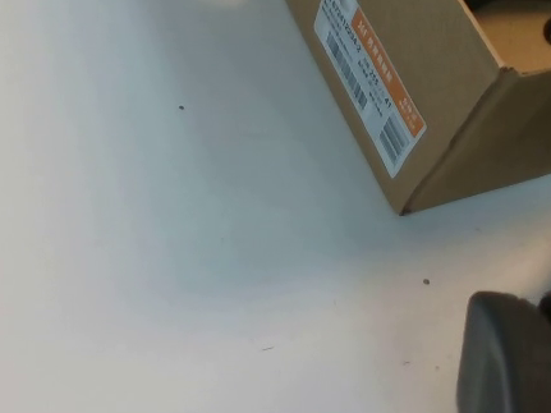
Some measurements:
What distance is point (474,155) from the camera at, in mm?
From where the picture was taken, point (474,155) is about 378 millimetres away.

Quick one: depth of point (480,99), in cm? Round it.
The distance between the lens and point (480,99) is 33 centimetres.

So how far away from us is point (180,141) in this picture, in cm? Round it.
The z-distance from the camera to point (180,141) is 42 centimetres.

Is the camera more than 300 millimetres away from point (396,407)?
Yes

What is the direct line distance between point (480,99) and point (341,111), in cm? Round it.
The direct distance between point (480,99) and point (341,111) works out to 13 centimetres.

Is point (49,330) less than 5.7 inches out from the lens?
No

